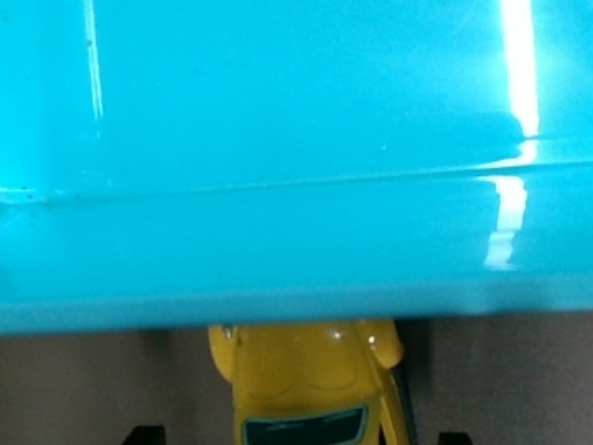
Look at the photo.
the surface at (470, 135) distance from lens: 0.16m
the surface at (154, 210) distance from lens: 0.16m
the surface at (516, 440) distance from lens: 0.17m
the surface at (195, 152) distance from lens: 0.18m
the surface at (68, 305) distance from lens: 0.08m
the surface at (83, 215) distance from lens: 0.17m
